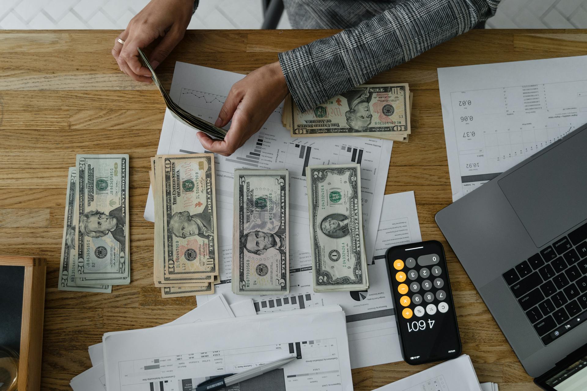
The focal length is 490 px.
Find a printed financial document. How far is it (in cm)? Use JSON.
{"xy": [269, 155], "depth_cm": 61.0}
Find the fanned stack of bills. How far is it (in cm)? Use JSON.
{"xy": [184, 224], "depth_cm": 59.3}
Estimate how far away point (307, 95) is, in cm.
59.4
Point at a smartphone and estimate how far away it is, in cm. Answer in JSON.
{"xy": [423, 302], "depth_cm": 59.0}
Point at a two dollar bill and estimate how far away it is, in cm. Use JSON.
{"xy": [336, 227], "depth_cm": 59.7}
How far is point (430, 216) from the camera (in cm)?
60.9
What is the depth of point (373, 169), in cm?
61.1
